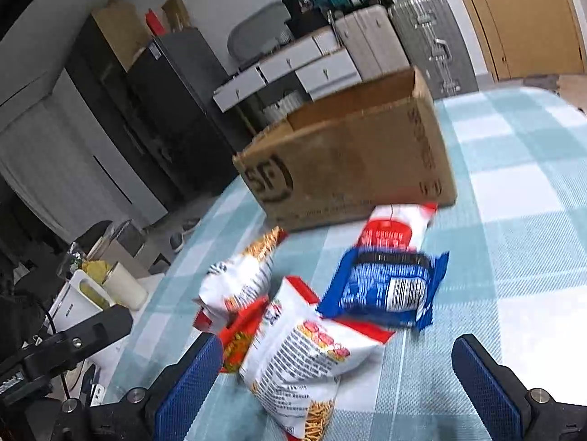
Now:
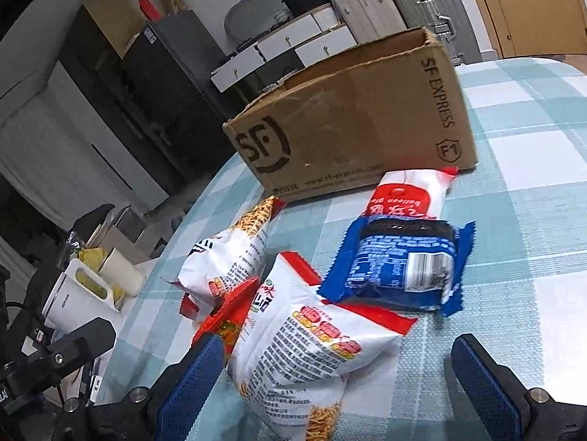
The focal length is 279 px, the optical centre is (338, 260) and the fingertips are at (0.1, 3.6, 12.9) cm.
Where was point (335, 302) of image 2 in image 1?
[330, 318]
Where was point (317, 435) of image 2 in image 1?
[314, 425]
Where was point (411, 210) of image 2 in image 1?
[395, 241]
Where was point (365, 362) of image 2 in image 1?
[354, 365]
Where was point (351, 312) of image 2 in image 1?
[343, 326]
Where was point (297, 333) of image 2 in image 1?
[300, 341]
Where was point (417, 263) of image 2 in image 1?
[396, 288]
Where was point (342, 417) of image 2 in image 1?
[335, 412]
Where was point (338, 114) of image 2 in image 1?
[335, 155]
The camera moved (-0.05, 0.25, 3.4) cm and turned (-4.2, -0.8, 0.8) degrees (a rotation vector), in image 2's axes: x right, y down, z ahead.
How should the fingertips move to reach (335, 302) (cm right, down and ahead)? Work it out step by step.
In image 1: (330, 318)
Lens distortion: small
With the camera's turn undone = (330, 318) rotated by (4.2, 0.8, -0.8) degrees = (335, 297)
Shift in y = 297 − 302 = -5 px, too small to triangulate
Estimated depth ≈ 13.0 cm
Right of the camera = (x − centre x) × depth / focal length = (335 − 338) × 13.0 / 279 = -0.1 cm
Down from the camera = (y − centre y) × depth / focal length = (302 − 260) × 13.0 / 279 = 2.0 cm
Offset = (right, down, depth) − fingertips = (-0.1, 2.0, 13.0) − (0.1, 3.6, 12.9) = (-0.2, -1.6, 0.1) cm
Is that point where the fingertips would close? maybe
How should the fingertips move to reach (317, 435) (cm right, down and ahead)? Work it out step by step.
In image 1: (314, 425)
Lens distortion: noticeable, but triangulation still works here
With the camera's turn undone = (314, 425) rotated by (4.2, 0.8, -0.8) degrees = (321, 399)
Shift in y = 399 − 435 = -36 px
Pixels from centre = 399 − 260 = 139 px
Depth = (focal length × move down − pixels from centre × move ahead) / shift = (279 × 0.25 − 139 × 3.4) / (-36) = (69.75 − 472.6) / (-36) = -402.85 / (-36) = 11.2 cm
Right of the camera ≈ -1.0 cm
Down from the camera ≈ 8.2 cm
Offset = (right, down, depth) − fingertips = (-1.0, 8.2, 11.2) − (0.1, 3.6, 12.9) = (-1.1, 4.6, -1.7) cm
Is that point where the fingertips would close? no
